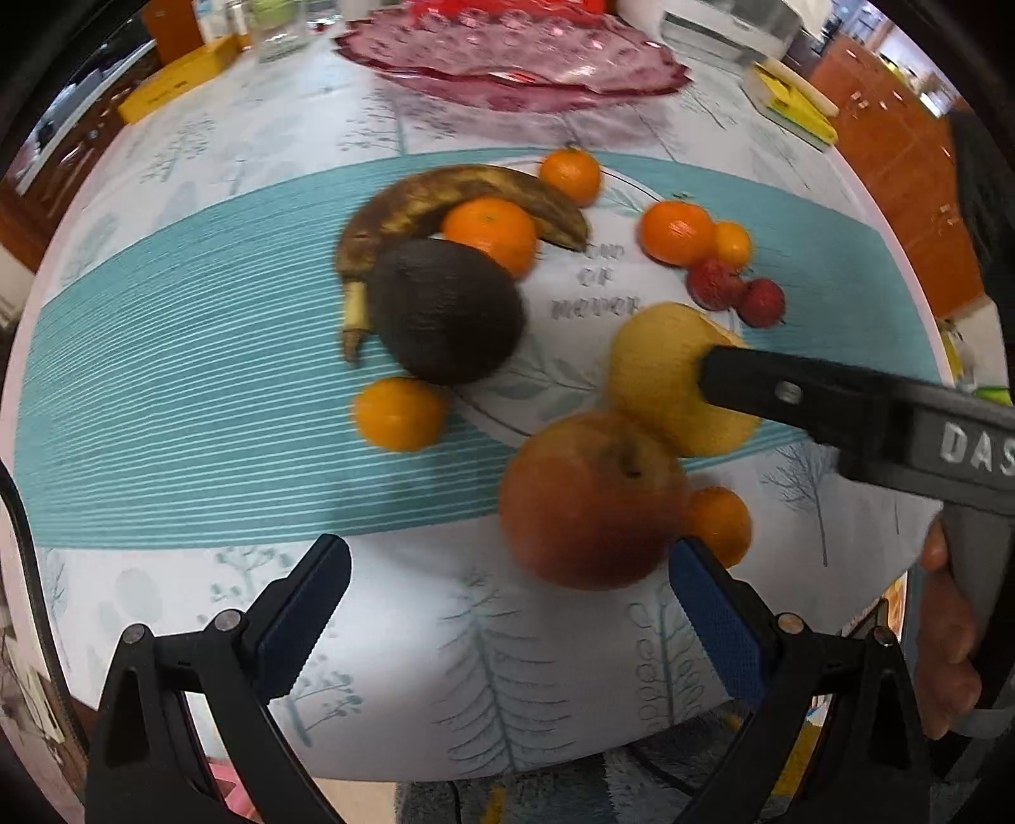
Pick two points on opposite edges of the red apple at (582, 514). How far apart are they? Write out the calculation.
Physical span ≈ 6.2 cm
Edges: (537, 576), (647, 429)
Apparent span = √((647 − 537)² + (576 − 429)²) = 184 px
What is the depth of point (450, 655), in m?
0.147
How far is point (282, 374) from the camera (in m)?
0.169
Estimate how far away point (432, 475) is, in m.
0.164
